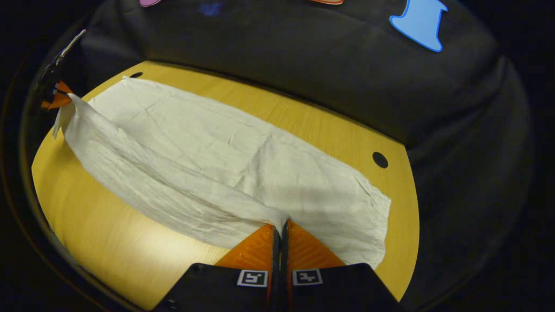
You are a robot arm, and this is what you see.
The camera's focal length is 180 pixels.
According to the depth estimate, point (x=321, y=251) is 9.3 cm from the camera.
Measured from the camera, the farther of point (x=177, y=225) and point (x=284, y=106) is point (x=284, y=106).
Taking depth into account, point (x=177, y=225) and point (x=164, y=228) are 2.4 cm apart.
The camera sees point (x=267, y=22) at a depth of 27.8 cm.
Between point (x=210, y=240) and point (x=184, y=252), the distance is 4.7 cm.
